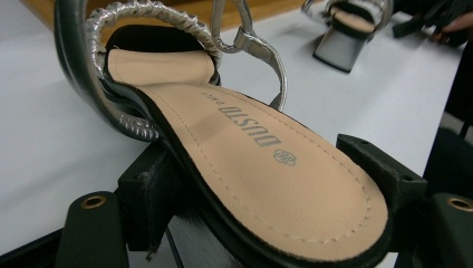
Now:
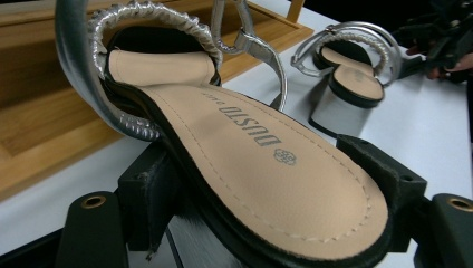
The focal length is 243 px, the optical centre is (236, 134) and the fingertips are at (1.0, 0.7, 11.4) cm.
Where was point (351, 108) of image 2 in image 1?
[347, 40]
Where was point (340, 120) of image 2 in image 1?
[337, 50]
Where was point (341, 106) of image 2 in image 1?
[339, 39]
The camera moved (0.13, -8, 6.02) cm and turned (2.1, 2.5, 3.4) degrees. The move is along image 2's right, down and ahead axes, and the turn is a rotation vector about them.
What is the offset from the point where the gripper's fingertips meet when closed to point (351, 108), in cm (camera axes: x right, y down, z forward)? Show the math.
In image 1: (347, 40)
Lens distortion: small
With the camera's turn undone = (347, 40) rotated by (-2.1, -2.5, -3.4) degrees = (328, 46)
Parallax in y = 46 - 108 = -62 px
Pixels from centre = 46 - 134 = -88 px
Depth = (focal length · move down - pixels from centre · move ahead) / parallax = (243 · (-8) - (-88) · 6.02) / (-62) = (-1944 - (-529.76)) / (-62) = -1414.24 / (-62) = 22.8 cm
Right of the camera = (x - centre x) · depth / focal length = (351 - 236) · 22.8 / 243 = 10.8 cm
Down from the camera = (y - centre y) · depth / focal length = (108 - 134) · 22.8 / 243 = -2.4 cm
Offset = (right, down, depth) - fingertips = (10.8, -2.4, 22.8) - (1.0, 0.7, 11.4) = (9.8, -3.1, 11.4) cm
Would closing now pinch that exact spot? no
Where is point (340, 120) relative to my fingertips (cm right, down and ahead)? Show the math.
In image 1: (337, 50)
Lens distortion: small
With the camera's turn undone = (337, 50) rotated by (-2.1, -2.5, -3.4) degrees = (319, 56)
Parallax in y = 56 - 120 = -64 px
Pixels from centre = 56 - 134 = -78 px
Depth = (focal length · move down - pixels from centre · move ahead) / parallax = (243 · (-8) - (-78) · 6.02) / (-64) = (-1944 - (-469.56)) / (-64) = -1474.44 / (-64) = 23.0 cm
Right of the camera = (x - centre x) · depth / focal length = (340 - 236) · 23.0 / 243 = 9.8 cm
Down from the camera = (y - centre y) · depth / focal length = (120 - 134) · 23.0 / 243 = -1.3 cm
Offset = (right, down, depth) - fingertips = (9.8, -1.3, 23.0) - (1.0, 0.7, 11.4) = (8.8, -2.0, 11.6) cm
Would closing now pinch that exact spot? no
